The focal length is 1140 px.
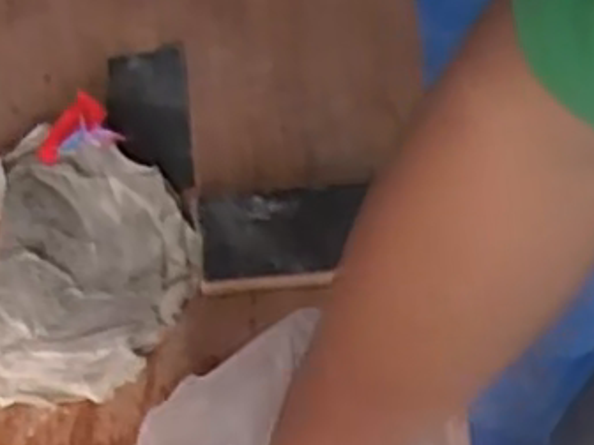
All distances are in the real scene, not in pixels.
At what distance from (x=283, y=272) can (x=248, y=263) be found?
2.2cm

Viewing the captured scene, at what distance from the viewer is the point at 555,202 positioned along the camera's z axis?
0.390m

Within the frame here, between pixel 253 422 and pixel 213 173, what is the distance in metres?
0.256

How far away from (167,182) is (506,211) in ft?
1.159

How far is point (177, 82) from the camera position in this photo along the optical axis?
74.5 cm

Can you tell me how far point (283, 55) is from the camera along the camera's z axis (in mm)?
755

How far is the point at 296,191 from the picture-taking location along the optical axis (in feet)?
2.308

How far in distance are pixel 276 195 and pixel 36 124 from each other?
0.170m

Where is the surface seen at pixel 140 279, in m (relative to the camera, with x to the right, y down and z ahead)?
(-0.094, 0.034, 0.690)

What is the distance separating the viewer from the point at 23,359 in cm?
66.0

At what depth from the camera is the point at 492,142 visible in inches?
14.49

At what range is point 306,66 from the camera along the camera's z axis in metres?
0.756

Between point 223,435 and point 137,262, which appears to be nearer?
point 223,435

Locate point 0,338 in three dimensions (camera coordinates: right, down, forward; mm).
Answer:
(-170, 67, 658)

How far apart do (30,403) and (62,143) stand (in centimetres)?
15.8

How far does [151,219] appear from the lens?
70.3cm

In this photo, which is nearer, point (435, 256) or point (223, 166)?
point (435, 256)

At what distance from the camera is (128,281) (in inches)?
27.29

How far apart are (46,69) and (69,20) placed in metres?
0.039

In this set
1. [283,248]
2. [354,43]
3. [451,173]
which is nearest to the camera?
[451,173]

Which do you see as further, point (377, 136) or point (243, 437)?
point (377, 136)

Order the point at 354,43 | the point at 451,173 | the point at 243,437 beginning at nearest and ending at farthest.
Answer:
the point at 451,173, the point at 243,437, the point at 354,43

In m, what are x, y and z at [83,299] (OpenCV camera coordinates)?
(-0.126, 0.045, 0.675)
